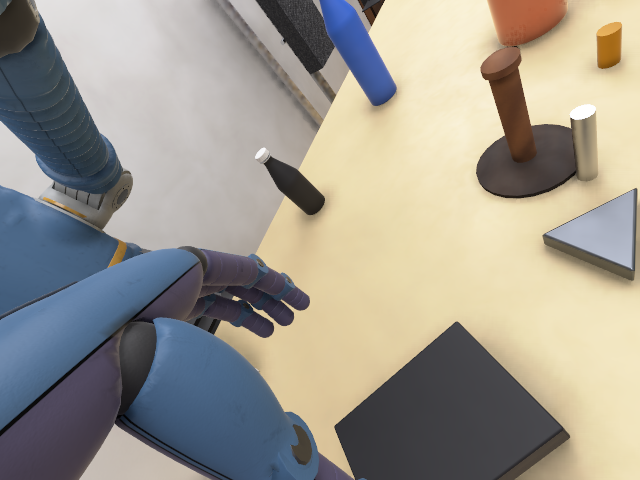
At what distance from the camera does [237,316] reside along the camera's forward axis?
0.673 feet

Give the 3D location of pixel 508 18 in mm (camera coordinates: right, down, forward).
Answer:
(295, -346, 467)

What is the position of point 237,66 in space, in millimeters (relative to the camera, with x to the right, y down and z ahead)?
(-499, -1049, 1806)

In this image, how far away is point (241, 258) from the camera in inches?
6.49

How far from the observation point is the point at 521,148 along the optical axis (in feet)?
1.152

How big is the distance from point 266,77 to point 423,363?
6.881ft

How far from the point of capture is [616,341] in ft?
0.813

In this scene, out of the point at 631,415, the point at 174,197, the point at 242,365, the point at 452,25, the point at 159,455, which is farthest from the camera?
the point at 174,197

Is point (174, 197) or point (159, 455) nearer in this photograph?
point (159, 455)

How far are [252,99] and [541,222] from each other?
6.241 ft

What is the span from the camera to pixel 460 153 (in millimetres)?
454

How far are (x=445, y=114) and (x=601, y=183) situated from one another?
27.1cm

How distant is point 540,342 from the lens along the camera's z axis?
0.913 ft

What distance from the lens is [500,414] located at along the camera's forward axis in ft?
0.730

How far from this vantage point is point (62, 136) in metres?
0.457

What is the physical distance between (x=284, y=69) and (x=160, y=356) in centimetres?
232.3

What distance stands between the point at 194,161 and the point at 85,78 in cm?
54.9

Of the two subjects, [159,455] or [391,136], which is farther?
[391,136]

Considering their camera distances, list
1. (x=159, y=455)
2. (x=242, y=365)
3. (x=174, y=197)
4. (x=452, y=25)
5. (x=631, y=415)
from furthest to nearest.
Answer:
(x=174, y=197) → (x=452, y=25) → (x=159, y=455) → (x=631, y=415) → (x=242, y=365)

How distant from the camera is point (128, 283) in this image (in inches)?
3.37

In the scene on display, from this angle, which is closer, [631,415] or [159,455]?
[631,415]

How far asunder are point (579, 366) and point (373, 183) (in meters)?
0.379

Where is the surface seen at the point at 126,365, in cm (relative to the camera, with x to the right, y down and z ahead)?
(-4.6, 3.0, 7.0)
